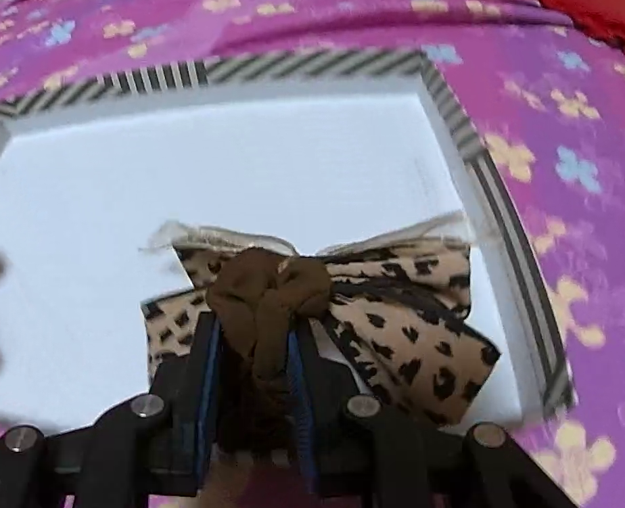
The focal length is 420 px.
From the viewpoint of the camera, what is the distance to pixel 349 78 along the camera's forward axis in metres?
0.252

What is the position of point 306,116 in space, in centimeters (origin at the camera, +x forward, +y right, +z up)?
(24.9, -0.3, 8.6)

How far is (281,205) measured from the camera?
0.208 metres

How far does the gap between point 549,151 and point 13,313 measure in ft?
1.087

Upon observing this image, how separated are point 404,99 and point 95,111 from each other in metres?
0.215

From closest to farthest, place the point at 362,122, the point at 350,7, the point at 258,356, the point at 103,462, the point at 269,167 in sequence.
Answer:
the point at 103,462
the point at 258,356
the point at 269,167
the point at 362,122
the point at 350,7

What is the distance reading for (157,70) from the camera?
0.770ft

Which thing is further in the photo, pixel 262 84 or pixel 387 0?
pixel 387 0

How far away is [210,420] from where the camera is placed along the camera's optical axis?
7.9cm

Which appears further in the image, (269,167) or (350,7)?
(350,7)

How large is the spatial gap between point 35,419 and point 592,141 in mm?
374

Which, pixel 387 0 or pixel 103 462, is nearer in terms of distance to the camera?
pixel 103 462

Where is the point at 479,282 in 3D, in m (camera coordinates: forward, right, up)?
(0.180, 0.077, -0.014)

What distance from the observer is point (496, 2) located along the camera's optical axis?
1.137ft

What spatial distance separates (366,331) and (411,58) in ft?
0.653

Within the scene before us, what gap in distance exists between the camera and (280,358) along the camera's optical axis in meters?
0.112

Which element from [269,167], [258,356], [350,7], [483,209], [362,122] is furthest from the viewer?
[350,7]

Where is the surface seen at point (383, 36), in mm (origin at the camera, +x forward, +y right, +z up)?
(321, 67, 186)

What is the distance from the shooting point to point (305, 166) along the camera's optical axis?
0.223 metres

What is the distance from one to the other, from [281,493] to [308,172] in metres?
0.159

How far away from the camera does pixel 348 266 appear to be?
0.471 ft

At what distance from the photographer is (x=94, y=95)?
240 mm

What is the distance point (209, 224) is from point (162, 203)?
0.032m
